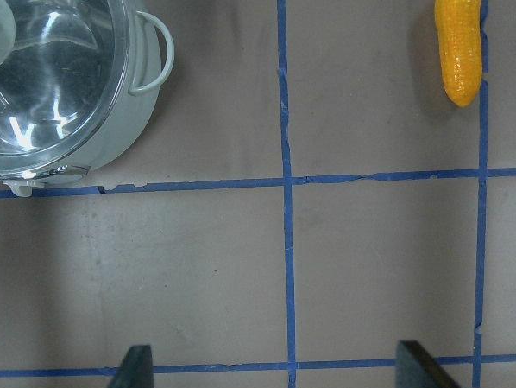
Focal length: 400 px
Rotating the picture 90 degrees counterclockwise, which would sit farther right, the corn near 457,16 or the lid near 39,99?
the lid

If the lid near 39,99 drifted to the left in the image, would it gain clearance from the corn near 457,16?
yes

Turn the picture upside down. Is the lid near 39,99 now to the right or left of the corn near 457,16?
right

